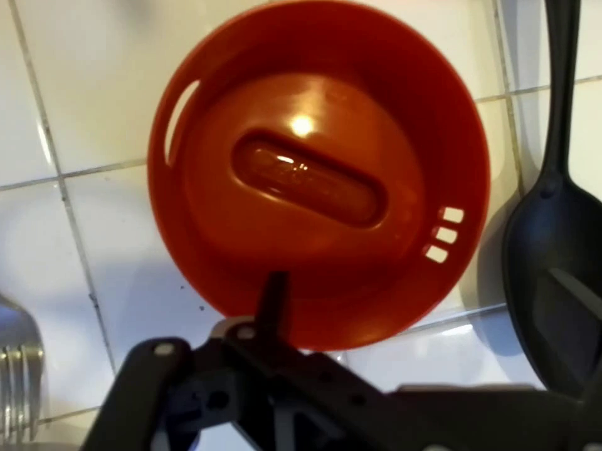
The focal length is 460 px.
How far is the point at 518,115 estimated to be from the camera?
0.234 metres

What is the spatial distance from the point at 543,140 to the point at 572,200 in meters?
0.036

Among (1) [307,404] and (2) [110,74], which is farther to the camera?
(2) [110,74]

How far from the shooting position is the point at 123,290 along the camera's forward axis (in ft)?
0.743

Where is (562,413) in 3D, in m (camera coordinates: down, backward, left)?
(0.036, -0.084, -0.049)

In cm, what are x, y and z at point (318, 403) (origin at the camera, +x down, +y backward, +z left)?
(3.3, -8.4, -0.3)

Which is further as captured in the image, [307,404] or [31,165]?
[31,165]

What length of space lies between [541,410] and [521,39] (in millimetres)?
206

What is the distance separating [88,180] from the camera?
0.221m

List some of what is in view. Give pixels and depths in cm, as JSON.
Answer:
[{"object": "black serving spoon", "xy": [565, 232], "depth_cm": 22.3}, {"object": "silver fork", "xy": [3, 332], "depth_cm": 22.0}]

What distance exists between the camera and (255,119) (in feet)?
0.680

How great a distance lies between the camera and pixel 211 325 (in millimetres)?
231

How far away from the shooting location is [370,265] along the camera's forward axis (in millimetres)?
218

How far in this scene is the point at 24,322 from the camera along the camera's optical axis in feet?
0.729

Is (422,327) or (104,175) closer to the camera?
(104,175)

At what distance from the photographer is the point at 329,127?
21.1 centimetres

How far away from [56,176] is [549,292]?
21.1cm

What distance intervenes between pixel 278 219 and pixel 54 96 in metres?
0.115
